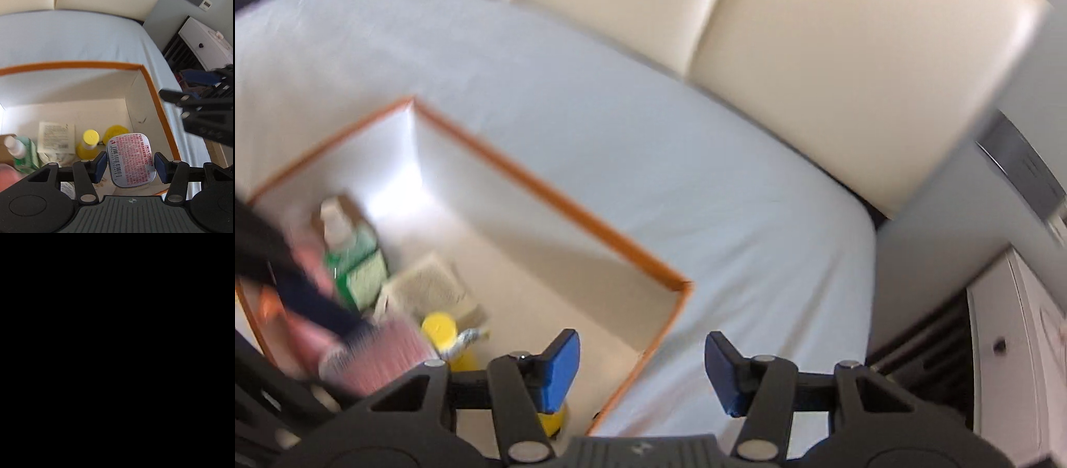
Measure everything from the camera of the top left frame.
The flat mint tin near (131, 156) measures 4.1 cm across.
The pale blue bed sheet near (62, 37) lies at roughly 38.8 cm from the camera.
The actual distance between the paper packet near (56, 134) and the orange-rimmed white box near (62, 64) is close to 11.9 cm.
